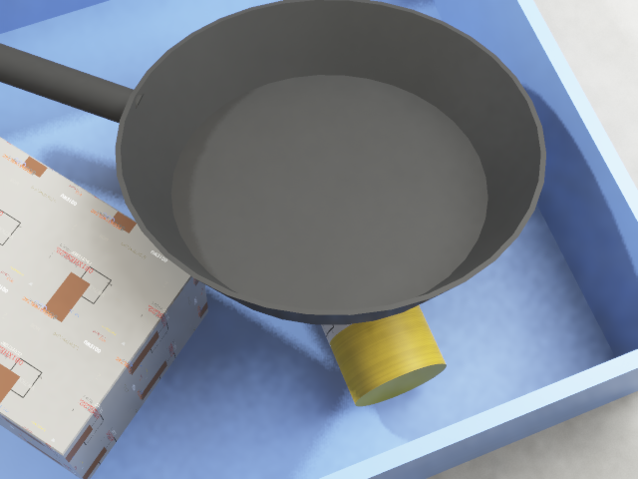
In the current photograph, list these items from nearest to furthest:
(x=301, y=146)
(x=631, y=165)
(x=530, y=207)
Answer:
(x=530, y=207), (x=301, y=146), (x=631, y=165)

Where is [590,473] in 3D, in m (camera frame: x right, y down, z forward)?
(0.168, 0.145, 0.686)

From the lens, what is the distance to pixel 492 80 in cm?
66.0

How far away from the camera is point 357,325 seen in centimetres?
65.1

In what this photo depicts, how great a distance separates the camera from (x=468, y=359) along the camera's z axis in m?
0.70

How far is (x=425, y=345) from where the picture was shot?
2.134 feet

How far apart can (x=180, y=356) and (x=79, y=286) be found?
0.349 feet

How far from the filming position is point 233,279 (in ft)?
2.00

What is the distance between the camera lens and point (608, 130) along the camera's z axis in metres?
0.77

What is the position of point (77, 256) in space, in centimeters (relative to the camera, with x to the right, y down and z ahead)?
(-13.5, 1.0, 61.8)

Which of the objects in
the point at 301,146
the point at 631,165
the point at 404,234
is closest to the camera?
the point at 404,234

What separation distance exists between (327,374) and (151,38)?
0.27 m

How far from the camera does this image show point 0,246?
61.8 centimetres

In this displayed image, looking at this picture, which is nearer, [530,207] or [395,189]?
[530,207]

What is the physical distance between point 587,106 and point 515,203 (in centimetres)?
8.2

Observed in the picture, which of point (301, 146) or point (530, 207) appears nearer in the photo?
point (530, 207)

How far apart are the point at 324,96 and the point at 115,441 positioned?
249 mm

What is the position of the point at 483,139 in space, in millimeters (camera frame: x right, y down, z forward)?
(99, -60, 664)

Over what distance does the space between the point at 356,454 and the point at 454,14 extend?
311 mm

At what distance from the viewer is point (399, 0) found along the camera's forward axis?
0.80 metres

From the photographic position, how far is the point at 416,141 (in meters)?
0.67

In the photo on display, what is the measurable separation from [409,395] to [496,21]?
244 mm

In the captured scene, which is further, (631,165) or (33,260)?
(631,165)
